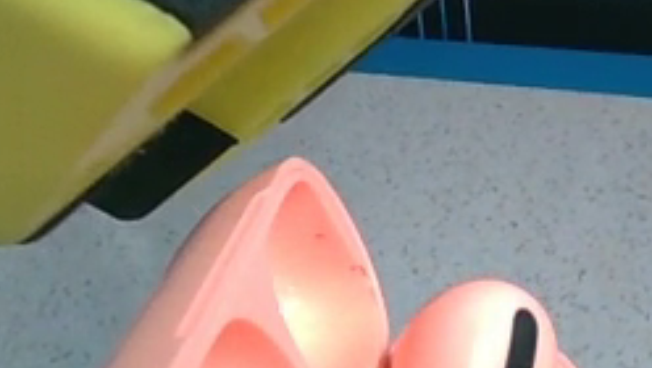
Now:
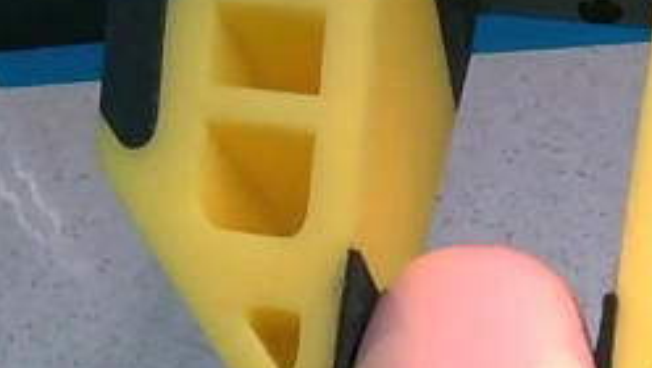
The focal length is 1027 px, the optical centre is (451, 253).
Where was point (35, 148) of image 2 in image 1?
hidden
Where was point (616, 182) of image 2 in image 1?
out of view
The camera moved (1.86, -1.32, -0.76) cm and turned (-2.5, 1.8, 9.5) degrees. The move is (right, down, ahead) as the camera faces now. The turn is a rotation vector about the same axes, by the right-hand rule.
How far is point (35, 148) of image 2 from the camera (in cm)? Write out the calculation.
Match in image 1: hidden, so can't triangulate
Depth by eye ≈ 68.4 cm
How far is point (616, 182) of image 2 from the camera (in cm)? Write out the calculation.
Match in image 1: out of view, so can't triangulate
Depth by eye ≈ 54.1 cm
